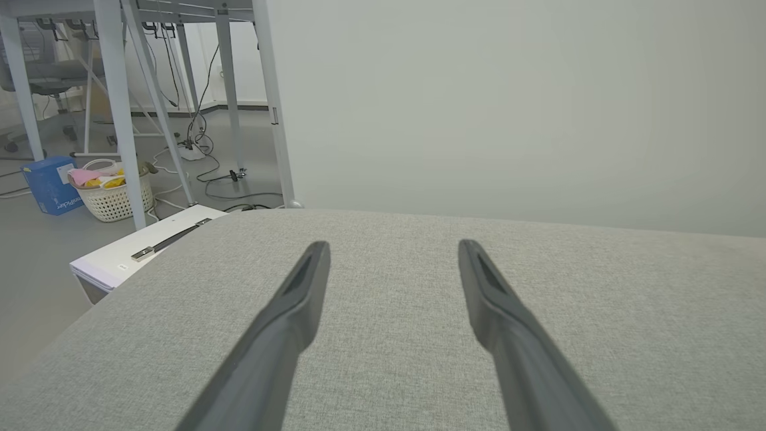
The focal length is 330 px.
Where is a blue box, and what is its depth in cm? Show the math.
Location: (56, 195)
Edges: (45, 158), (62, 212)
Apparent size = √((62 − 45)² + (212 − 158)²) = 57 px
Actual size ≈ 22.4 cm
Distance from the camera = focal length × actual size / apparent size = 330 × 22.4 / 57 = 129.7 cm
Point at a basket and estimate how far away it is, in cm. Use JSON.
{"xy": [106, 202], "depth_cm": 120.1}
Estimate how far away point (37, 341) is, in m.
0.770
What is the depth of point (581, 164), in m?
0.600
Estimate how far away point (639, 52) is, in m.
0.495
